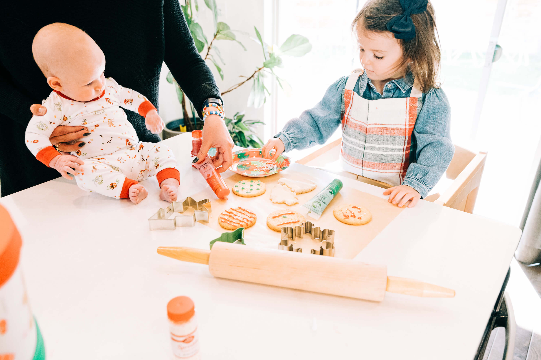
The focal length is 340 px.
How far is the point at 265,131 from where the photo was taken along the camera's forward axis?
2.98m

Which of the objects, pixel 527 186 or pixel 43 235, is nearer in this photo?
pixel 43 235

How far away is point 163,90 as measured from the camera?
105 inches

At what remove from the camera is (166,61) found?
3.99 ft

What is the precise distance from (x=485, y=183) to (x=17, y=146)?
2505 millimetres

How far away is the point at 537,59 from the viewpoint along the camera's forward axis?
188cm

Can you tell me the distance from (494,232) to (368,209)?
10.9 inches

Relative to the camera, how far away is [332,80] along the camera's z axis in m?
2.68

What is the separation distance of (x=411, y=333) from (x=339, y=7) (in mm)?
2424

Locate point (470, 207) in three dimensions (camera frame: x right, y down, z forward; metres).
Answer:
(0.80, 0.11, 1.35)

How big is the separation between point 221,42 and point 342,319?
8.56 feet

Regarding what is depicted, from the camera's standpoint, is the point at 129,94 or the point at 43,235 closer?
the point at 43,235

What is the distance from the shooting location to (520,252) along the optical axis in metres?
1.91

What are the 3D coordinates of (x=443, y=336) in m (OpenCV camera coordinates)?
(0.27, 0.24, 0.52)

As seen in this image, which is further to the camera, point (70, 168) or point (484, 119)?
point (484, 119)

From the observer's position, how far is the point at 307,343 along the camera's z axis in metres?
0.50

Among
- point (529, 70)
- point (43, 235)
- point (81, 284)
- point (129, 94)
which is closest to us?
point (81, 284)

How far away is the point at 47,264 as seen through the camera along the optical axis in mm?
654

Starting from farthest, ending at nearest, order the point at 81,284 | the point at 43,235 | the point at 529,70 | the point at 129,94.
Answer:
the point at 529,70 > the point at 129,94 > the point at 43,235 > the point at 81,284

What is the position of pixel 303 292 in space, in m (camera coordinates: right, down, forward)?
(0.06, 0.20, 0.59)

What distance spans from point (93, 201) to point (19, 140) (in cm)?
41

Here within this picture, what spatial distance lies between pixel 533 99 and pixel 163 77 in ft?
8.16

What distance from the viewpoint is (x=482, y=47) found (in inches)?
78.7
